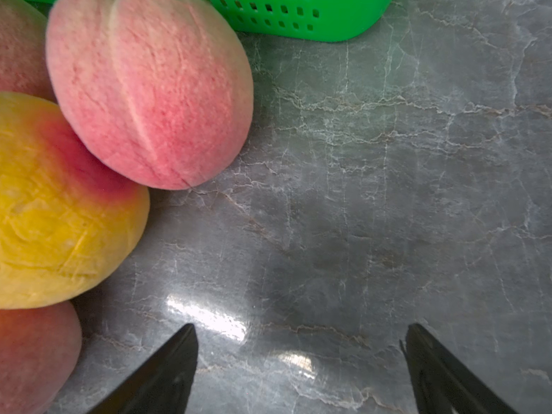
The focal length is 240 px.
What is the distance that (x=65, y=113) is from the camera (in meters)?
0.09

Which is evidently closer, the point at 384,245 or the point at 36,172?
the point at 36,172

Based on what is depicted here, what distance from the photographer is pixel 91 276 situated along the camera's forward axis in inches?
4.26

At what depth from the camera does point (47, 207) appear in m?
0.09

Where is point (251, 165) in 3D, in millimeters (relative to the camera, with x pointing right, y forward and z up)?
(-13, 141, 23)

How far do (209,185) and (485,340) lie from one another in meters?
0.17

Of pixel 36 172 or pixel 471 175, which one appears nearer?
pixel 36 172

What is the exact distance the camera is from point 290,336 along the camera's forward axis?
0.427 feet

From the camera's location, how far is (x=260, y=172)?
0.14 metres

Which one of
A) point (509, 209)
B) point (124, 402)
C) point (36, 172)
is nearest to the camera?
point (124, 402)

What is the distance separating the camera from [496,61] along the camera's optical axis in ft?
0.40

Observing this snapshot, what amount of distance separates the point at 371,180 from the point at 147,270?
0.452ft

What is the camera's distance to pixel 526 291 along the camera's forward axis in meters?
0.11

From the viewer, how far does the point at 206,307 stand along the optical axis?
0.456ft

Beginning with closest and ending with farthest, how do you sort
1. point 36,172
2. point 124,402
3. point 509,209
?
point 124,402 → point 36,172 → point 509,209

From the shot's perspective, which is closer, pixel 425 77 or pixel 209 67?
pixel 209 67

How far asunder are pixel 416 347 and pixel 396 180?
77 millimetres

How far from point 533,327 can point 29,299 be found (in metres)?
0.23

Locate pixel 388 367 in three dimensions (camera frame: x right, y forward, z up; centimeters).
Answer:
(5.9, 12.1, -7.8)

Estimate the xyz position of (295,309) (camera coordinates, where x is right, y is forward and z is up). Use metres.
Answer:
(0.011, 0.131, -0.052)

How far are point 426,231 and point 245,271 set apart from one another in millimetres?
102

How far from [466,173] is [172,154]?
146 millimetres

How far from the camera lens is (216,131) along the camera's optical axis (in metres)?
0.09
